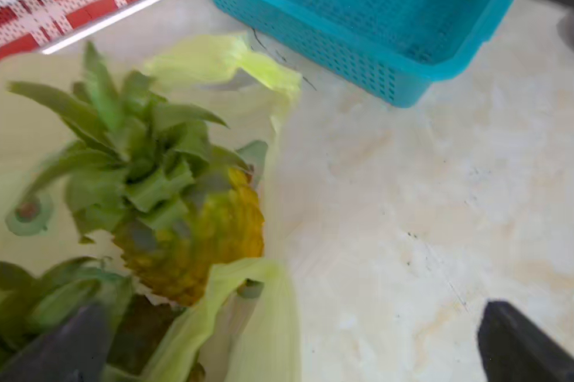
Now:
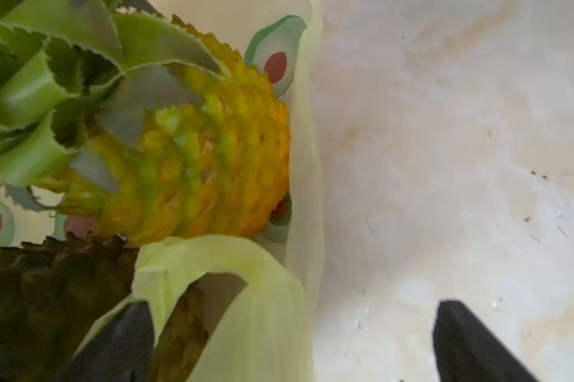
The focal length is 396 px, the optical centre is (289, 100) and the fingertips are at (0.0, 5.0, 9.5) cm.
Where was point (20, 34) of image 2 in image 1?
[180, 154]
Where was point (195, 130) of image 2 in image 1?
[224, 206]
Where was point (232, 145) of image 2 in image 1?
[239, 218]
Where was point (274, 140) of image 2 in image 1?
[257, 218]
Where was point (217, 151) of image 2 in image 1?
[233, 221]
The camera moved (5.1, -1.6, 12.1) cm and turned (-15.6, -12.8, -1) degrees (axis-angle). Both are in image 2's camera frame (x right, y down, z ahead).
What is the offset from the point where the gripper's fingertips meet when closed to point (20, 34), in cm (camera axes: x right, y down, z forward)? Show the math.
Same point in image 1: (180, 154)
Lens distortion: small
With the camera's turn undone = (180, 154) rotated by (15.6, 12.8, 1) degrees = (272, 44)
Disparity in x = 272 − 20 = 252 px
Pixels from centre = 272 − 289 = -17 px
Depth = (focal length × move right − pixels from centre × move ahead) / disparity = (396 × 5.1 − (-17) × 12.1) / 252 = (2019.6 − (-205.7)) / 252 = 2225.3 / 252 = 8.8 cm
Right of the camera = (x − centre x) × depth / focal length = (20 − 289) × 8.8 / 396 = -6.0 cm
Down from the camera = (y − centre y) × depth / focal length = (34 − 100) × 8.8 / 396 = -1.5 cm
Offset = (right, down, depth) − fingertips = (-6.0, -1.5, 8.8) − (0.0, 5.0, 9.5) = (-6.0, -6.5, -0.7) cm
Between the fingers? no
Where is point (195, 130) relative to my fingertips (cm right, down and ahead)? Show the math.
Same point in image 1: (224, 206)
Lens distortion: small
With the camera's turn undone = (224, 206) rotated by (15.6, 12.8, 1) degrees = (313, 94)
Disparity in x = 313 − 195 = 118 px
Pixels from centre = 313 − 289 = 24 px
Depth = (focal length × move right − pixels from centre × move ahead) / disparity = (396 × 5.1 − 24 × 12.1) / 118 = (2019.6 − 290.4) / 118 = 1729.2 / 118 = 14.7 cm
Right of the camera = (x − centre x) × depth / focal length = (195 − 289) × 14.7 / 396 = -3.5 cm
Down from the camera = (y − centre y) × depth / focal length = (130 − 100) × 14.7 / 396 = 1.1 cm
Offset = (right, down, depth) − fingertips = (-3.5, 1.1, 14.7) − (0.0, 5.0, 9.5) = (-3.5, -3.9, 5.2) cm
Between the fingers? no
